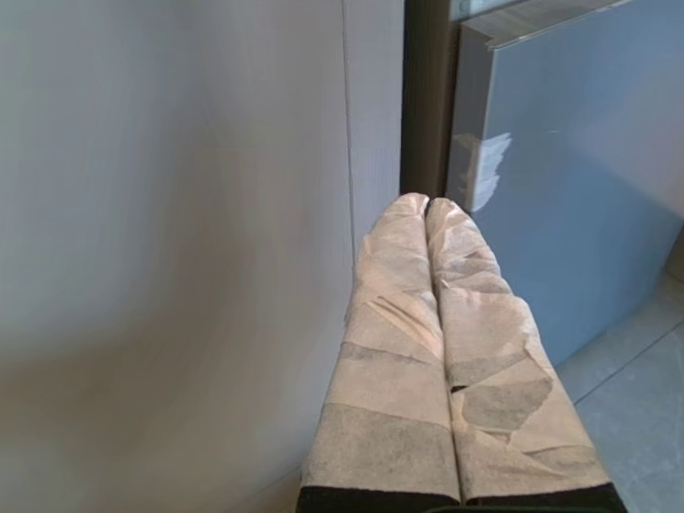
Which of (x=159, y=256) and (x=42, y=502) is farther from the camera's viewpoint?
(x=42, y=502)

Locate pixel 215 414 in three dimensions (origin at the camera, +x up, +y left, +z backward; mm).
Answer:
(-192, 155, -747)

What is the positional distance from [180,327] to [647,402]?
37.39 inches

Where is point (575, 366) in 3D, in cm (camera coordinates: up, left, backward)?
(-22.3, -47.2, -120.9)

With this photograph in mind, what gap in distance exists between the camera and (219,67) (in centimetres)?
46.6

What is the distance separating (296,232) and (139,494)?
0.391 m

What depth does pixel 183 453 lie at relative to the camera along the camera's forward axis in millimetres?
756

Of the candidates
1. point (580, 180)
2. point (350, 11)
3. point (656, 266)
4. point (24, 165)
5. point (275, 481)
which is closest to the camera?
point (24, 165)

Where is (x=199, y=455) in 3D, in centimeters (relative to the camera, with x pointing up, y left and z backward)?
(-25.3, 18.3, -77.9)

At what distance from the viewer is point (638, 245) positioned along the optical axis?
104.3cm

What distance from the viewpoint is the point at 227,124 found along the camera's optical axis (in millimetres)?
504

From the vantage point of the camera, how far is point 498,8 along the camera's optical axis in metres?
0.586

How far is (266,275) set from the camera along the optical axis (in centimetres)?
64.8

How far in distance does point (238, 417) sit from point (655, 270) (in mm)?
885

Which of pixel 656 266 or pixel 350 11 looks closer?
pixel 350 11

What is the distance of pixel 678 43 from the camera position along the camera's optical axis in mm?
713

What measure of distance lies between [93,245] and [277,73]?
0.205m

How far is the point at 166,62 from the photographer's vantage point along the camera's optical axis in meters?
0.440

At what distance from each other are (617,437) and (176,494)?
79.1 cm

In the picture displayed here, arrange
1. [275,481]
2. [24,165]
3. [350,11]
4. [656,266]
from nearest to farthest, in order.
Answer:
[24,165]
[350,11]
[275,481]
[656,266]

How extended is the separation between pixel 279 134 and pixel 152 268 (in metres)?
0.165

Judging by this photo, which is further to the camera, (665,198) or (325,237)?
(665,198)

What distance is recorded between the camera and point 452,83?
23.72 inches
